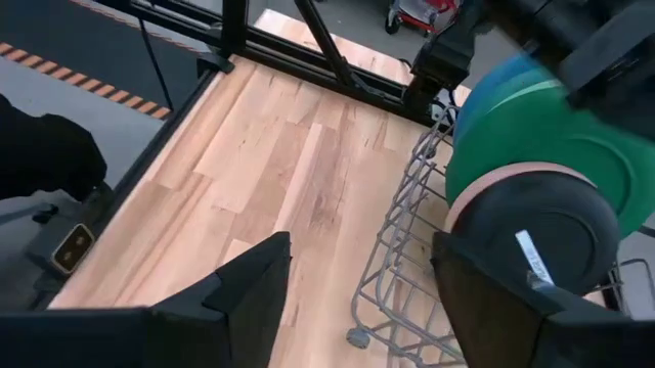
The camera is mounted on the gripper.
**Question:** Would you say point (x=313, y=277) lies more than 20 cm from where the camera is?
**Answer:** Yes.

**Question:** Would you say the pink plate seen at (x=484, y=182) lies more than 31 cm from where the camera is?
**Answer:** Yes.

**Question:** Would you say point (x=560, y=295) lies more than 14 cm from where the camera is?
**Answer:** No.

